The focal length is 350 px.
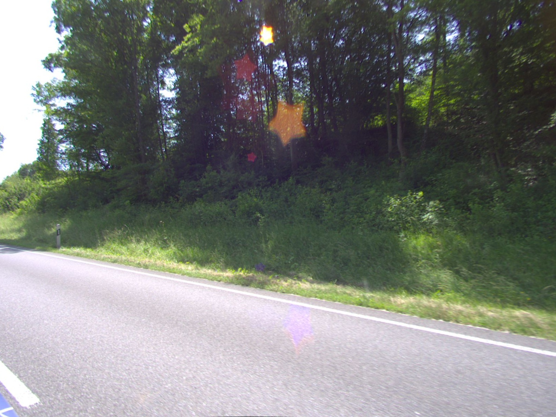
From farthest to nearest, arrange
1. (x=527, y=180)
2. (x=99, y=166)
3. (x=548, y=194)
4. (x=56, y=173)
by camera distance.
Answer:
(x=99, y=166), (x=56, y=173), (x=527, y=180), (x=548, y=194)

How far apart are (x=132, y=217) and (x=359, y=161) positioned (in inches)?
571

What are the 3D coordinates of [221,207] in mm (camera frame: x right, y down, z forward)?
(-2756, -20, 16654)

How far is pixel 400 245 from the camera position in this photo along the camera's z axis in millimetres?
9917

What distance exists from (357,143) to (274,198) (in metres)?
9.62

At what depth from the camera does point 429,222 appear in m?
10.7

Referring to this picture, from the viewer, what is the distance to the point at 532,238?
897 centimetres

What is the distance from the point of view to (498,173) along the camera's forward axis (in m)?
13.7

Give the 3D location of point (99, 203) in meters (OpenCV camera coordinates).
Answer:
(-16.42, -0.43, 30.81)

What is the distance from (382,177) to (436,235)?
9.58 m

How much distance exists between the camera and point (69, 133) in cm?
4267

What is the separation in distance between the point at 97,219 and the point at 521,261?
21.5 m

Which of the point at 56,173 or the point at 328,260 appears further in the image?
the point at 56,173

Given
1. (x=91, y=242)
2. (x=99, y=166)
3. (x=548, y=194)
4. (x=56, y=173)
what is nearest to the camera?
(x=548, y=194)

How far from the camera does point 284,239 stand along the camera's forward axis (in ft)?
40.2

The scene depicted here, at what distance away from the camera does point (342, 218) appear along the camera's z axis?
493 inches

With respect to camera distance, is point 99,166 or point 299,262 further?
point 99,166

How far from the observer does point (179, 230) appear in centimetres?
1681

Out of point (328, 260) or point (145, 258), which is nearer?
point (328, 260)

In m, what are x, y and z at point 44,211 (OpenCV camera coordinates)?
(-25.37, 0.35, 35.91)

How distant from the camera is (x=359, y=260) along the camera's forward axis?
979 centimetres

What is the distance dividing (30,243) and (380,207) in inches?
717

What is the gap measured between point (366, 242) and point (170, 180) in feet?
55.3
